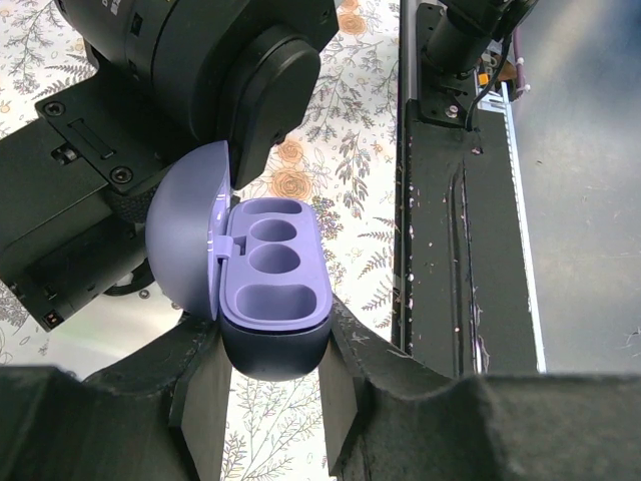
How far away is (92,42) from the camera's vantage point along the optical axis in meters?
0.137

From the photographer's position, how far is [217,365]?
98 millimetres

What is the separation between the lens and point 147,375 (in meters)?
0.072

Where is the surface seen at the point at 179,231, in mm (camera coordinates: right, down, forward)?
(-32, -2, 94)

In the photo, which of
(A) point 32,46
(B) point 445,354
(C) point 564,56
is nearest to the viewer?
(B) point 445,354

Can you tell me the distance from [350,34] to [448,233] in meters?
0.283

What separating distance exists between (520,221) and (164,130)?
41.5 cm

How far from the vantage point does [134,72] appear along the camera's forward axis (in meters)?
0.131

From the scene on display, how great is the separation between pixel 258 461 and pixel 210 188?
281 millimetres

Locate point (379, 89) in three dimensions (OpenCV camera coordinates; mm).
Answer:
(67, -176, 513)

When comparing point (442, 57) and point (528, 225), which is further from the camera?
point (442, 57)

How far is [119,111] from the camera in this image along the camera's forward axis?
0.492ft

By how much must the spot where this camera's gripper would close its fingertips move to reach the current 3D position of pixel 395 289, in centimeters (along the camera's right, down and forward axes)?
(8.5, 2.5, 26.4)

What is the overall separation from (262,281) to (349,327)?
0.93 inches

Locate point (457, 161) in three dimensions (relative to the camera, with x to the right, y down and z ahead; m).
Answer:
(0.149, -0.086, 0.488)

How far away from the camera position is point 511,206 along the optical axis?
47.5 centimetres

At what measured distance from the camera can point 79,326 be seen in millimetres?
328

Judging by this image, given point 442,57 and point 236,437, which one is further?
point 442,57

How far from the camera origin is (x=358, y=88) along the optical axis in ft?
1.658

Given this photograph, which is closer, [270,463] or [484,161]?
[270,463]

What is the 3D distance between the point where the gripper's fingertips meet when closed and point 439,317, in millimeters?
289

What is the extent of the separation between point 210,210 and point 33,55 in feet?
1.538

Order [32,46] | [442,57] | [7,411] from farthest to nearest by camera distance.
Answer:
[442,57] > [32,46] > [7,411]

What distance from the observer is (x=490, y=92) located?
548mm

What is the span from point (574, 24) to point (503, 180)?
333 mm

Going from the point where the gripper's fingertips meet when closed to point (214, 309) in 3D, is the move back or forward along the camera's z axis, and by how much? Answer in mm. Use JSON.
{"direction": "back", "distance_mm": 45}

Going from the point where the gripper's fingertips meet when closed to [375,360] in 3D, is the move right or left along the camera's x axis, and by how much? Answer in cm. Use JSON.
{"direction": "right", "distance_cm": 2.7}
